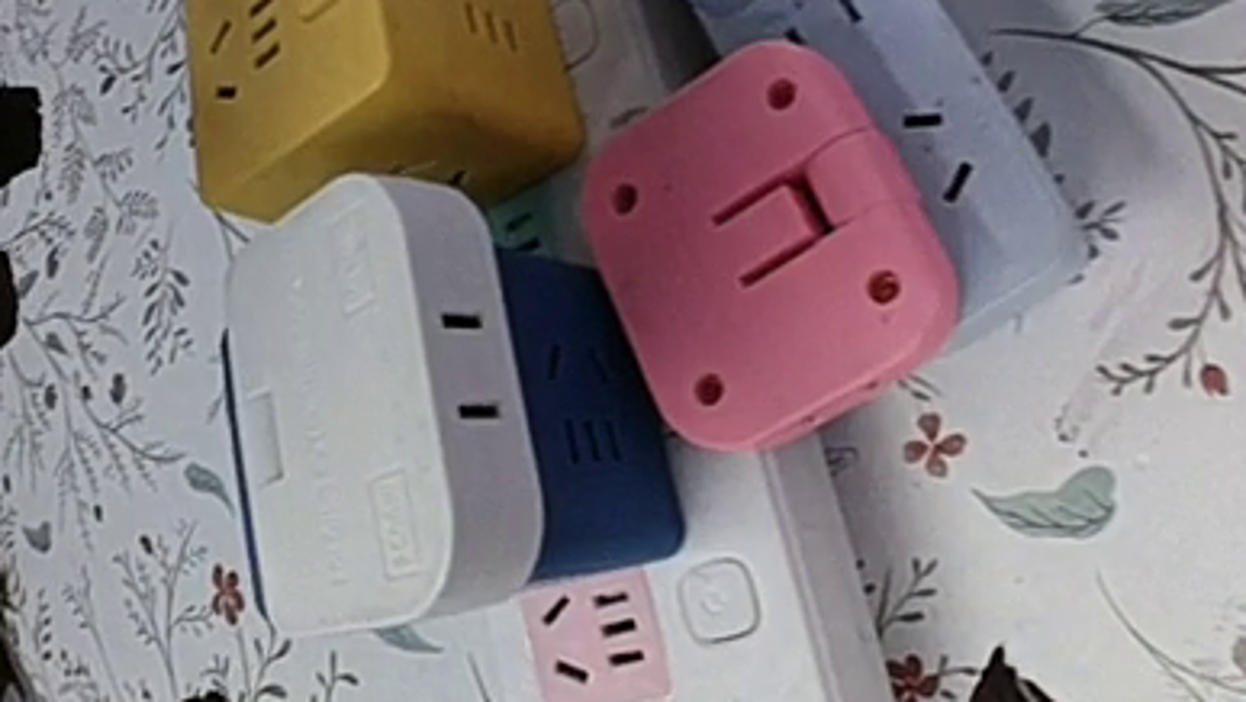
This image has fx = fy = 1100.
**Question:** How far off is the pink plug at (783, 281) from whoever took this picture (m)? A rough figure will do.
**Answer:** 0.19

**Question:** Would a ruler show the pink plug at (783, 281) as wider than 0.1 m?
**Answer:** No

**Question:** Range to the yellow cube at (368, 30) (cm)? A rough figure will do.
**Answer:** 19

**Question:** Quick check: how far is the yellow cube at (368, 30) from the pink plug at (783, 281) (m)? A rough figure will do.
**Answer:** 0.09

